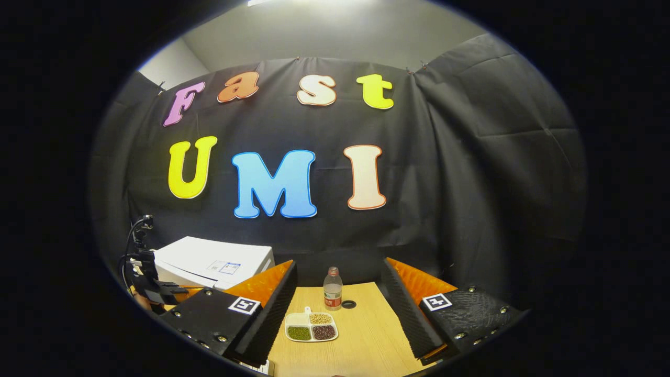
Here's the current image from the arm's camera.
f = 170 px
Q: Please report the distance between the lens and the point at (393,202). (in mm) Number only.
A: 690
Q: How far is the point at (346,166) from me, looking through this camera in mm? Number only.
A: 672
Q: Tell me how far into the scene the point at (243,96) sits, measured from the camera. (in mm) Number only.
A: 563
Q: What's the distance to the point at (214,97) from the camera position in mm? Number only.
A: 527
